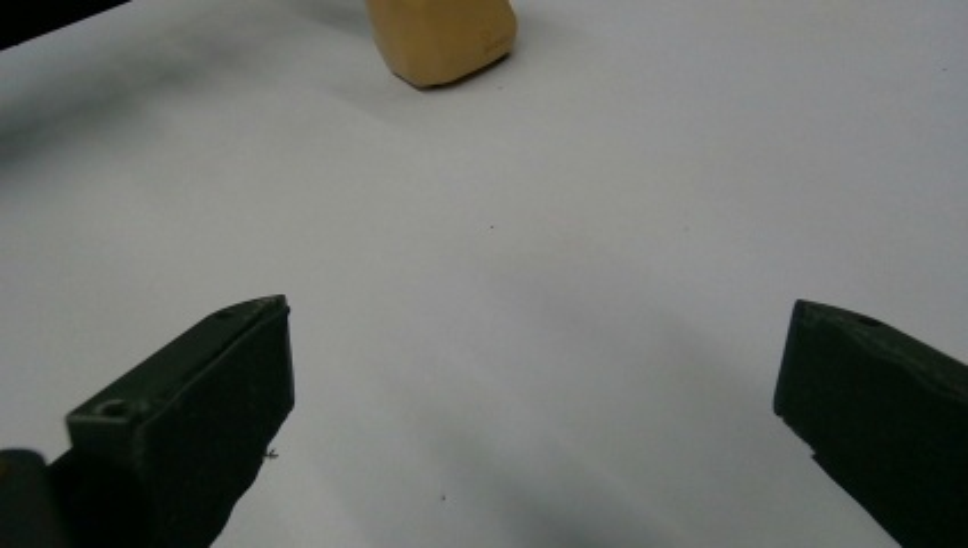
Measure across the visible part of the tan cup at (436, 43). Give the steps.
Real size ≈ 7.8 cm
Edge pixels: (377, 43), (512, 43)
Size in pixels = 512 - 377 = 135 px
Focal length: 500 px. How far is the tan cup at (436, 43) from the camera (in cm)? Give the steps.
Depth = focal length × real size / size in pixels = 500 × 7.8 / 135 = 28.9 cm
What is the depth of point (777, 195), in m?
0.193
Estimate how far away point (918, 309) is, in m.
0.154
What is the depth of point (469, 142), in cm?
25.3
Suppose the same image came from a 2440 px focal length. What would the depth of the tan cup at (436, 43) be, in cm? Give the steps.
Depth = focal length × real size / size in pixels = 2440 × 7.8 / 135 = 141.0 cm
